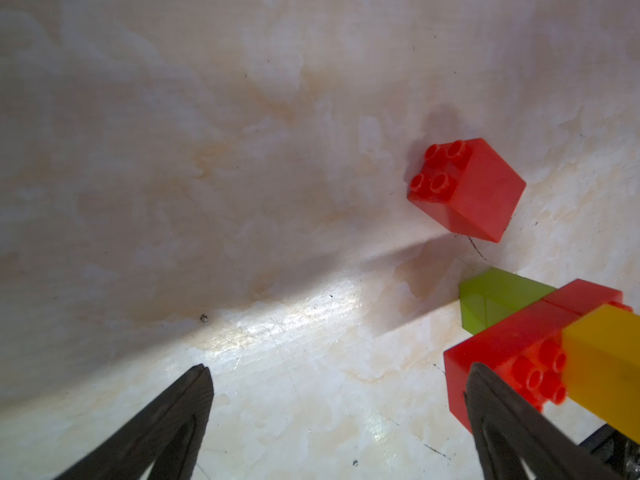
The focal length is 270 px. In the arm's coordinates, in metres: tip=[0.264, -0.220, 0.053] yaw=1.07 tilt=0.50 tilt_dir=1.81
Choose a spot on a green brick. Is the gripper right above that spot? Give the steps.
Green brick: pixel (495, 294)
Going straight down, the gripper lands at: (302, 325)
Error right in the image ≈ 0.109 m
Error up in the image ≈ 0.006 m
Image right, in the arm's axes = (cos(yaw), sin(yaw)) = (cos(1.07), sin(1.07)) = (0.480, 0.877)
Image up, in the arm's axes = (-sin(yaw), cos(yaw)) = (-0.877, 0.480)
Move = error right * image right + error up * image up = 0.109 * (0.480, 0.877) + 0.006 * (-0.877, 0.480) = (0.047, 0.098) m
Target = tip + move = (0.264, -0.220) + (0.047, 0.098) = (0.311, -0.122) m
Distance to move = sqrt(0.047^2 + 0.098^2) = 0.109 m
Lined up (within 0.02 m)? 0.109 >= 0.02, so no
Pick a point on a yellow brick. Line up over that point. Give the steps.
Yellow brick: pixel (639, 374)
Going straight down, the gripper lands at: (302, 325)
Error right in the image ≈ 0.101 m
Error up in the image ≈ 0.002 m
Image right, in the arm's axes = (cos(yaw), sin(yaw)) = (cos(1.07), sin(1.07)) = (0.480, 0.877)
Image up, in the arm's axes = (-sin(yaw), cos(yaw)) = (-0.877, 0.480)
Move = error right * image right + error up * image up = 0.101 * (0.480, 0.877) + 0.002 * (-0.877, 0.480) = (0.047, 0.090) m
Target = tip + move = (0.264, -0.220) + (0.047, 0.090) = (0.311, -0.130) m
Distance to move = sqrt(0.047^2 + 0.090^2) = 0.102 m
Lined up to begin with (within 0.02 m)? 0.102 >= 0.02, so no
